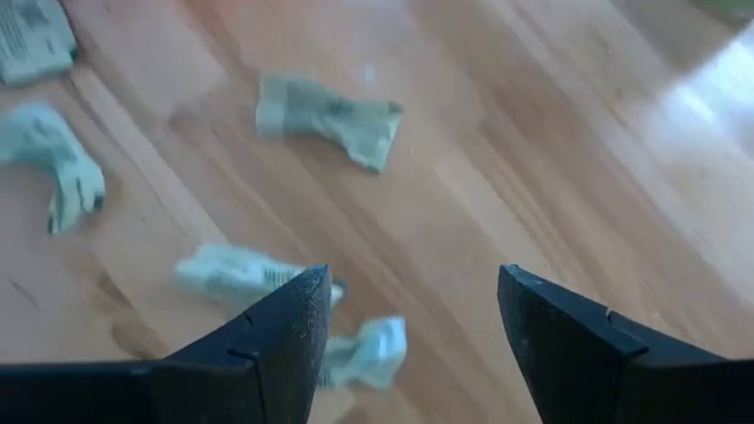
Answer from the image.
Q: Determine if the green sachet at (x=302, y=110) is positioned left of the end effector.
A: Yes.
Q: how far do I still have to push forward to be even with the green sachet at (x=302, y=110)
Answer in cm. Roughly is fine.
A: 7
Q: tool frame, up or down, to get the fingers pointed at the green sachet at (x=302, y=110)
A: up
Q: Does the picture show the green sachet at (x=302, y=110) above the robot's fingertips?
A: Yes.
